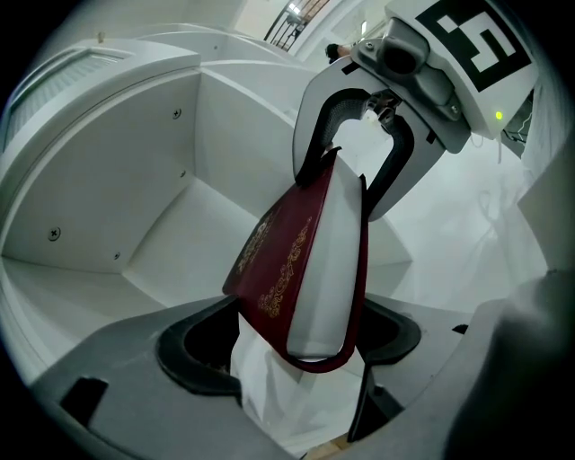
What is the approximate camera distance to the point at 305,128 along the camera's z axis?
0.091 m

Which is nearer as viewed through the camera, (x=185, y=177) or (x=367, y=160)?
(x=185, y=177)

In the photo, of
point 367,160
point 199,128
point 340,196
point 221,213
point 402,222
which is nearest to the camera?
point 340,196

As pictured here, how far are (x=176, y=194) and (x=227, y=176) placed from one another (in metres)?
0.119

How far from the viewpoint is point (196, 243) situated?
9.37 inches

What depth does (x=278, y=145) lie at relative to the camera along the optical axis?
15.1cm

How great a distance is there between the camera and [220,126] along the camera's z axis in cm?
14.4

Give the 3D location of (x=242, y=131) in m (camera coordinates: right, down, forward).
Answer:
(-0.063, -0.124, 0.145)

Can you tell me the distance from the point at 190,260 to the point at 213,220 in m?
0.096

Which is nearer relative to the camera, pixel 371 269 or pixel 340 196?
pixel 340 196

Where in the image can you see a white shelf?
(135, 180)

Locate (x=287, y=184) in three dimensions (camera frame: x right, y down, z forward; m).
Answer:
(-0.007, -0.067, 0.199)

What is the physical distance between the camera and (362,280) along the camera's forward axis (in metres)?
0.077

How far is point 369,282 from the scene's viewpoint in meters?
0.299

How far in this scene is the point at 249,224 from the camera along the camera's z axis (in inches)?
12.18

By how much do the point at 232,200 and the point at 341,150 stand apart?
0.772 meters

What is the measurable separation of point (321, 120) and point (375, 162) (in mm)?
706

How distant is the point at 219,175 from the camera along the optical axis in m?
0.234
